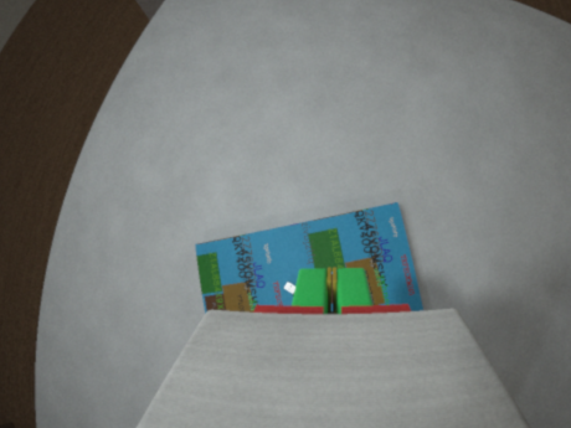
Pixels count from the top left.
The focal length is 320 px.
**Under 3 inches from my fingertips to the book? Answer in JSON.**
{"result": false}

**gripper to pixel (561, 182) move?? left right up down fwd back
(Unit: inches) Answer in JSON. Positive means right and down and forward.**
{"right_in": 12.8, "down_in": -0.7, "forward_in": 8.9}

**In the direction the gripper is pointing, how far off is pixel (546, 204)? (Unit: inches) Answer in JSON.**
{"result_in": 8.4}

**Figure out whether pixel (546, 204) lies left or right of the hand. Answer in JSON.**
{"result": "right"}

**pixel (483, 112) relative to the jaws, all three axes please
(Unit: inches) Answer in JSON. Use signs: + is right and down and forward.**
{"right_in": 8.4, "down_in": -4.2, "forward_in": 11.0}

